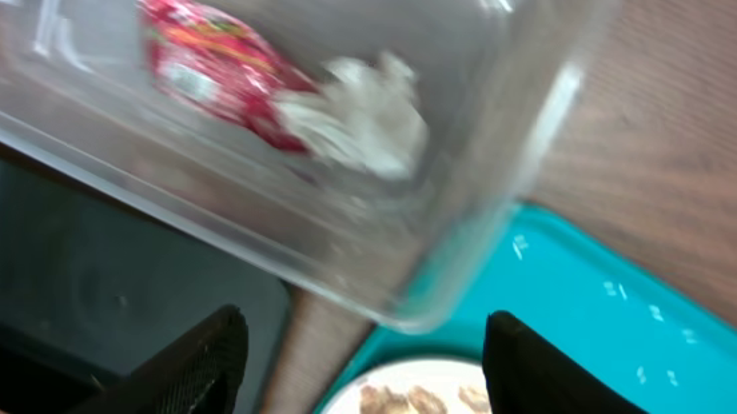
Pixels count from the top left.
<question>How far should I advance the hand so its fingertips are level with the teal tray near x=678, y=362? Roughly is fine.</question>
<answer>Approximately 12 centimetres</answer>
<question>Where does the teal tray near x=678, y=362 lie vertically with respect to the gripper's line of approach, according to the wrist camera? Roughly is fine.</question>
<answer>15 centimetres down</answer>
